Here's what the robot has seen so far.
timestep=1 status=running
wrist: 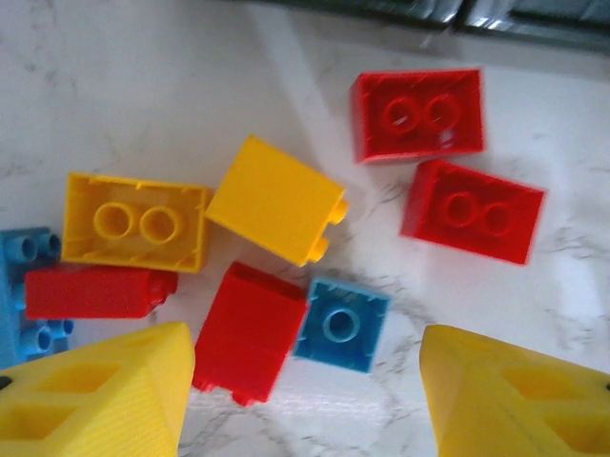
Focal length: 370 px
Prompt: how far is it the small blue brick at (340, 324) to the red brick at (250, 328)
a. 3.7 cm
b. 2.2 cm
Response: a

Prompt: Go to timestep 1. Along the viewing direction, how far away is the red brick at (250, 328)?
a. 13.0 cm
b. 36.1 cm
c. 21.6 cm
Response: a

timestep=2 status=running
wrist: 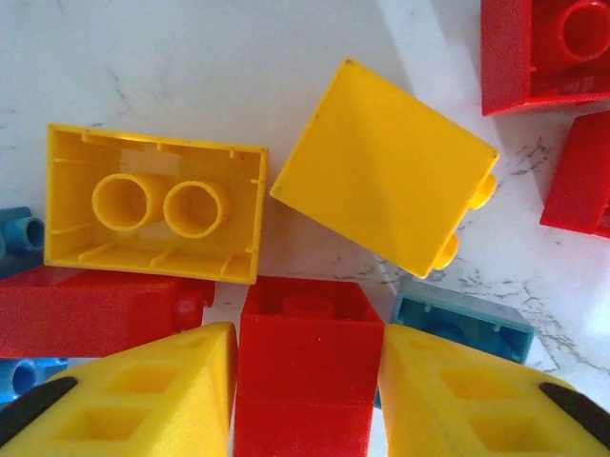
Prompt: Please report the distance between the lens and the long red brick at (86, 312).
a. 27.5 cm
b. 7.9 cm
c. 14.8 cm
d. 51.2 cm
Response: b

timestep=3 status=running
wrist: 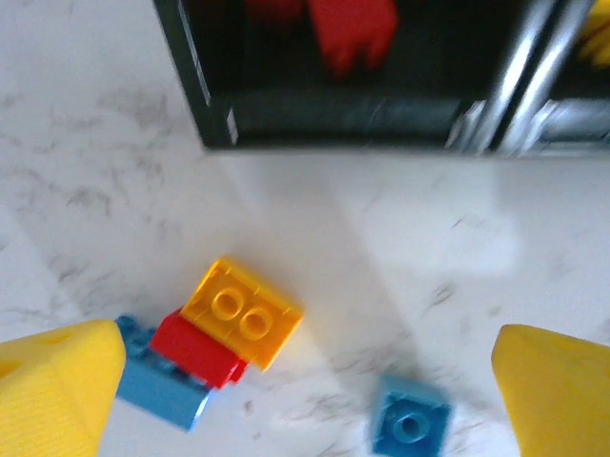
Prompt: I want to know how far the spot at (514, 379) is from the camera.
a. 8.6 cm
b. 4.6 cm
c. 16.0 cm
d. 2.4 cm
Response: a

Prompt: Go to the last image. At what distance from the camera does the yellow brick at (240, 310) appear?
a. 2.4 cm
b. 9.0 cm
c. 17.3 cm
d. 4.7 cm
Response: c

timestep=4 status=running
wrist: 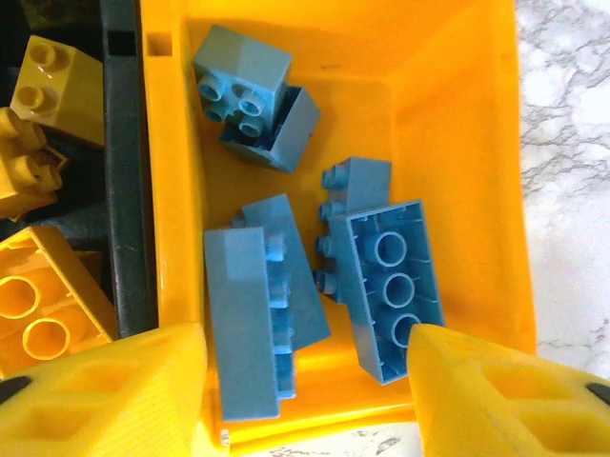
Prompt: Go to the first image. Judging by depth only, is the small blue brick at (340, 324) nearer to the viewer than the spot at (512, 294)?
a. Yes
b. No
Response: a

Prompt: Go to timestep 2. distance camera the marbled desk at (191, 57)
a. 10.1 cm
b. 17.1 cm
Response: a

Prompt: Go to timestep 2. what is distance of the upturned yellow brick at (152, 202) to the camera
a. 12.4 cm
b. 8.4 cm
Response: b

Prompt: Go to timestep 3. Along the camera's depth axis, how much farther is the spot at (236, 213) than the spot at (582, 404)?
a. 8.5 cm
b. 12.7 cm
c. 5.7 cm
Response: b

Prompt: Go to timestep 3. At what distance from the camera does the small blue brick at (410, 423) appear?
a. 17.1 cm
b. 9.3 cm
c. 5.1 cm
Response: a

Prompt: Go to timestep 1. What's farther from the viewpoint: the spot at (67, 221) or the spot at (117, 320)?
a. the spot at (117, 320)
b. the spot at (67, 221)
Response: a

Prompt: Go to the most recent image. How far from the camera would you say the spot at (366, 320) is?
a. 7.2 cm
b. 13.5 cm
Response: b

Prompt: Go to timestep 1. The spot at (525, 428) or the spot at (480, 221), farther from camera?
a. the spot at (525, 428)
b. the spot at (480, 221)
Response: b

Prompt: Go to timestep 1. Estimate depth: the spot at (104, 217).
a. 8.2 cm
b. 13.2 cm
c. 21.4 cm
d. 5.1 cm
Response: b

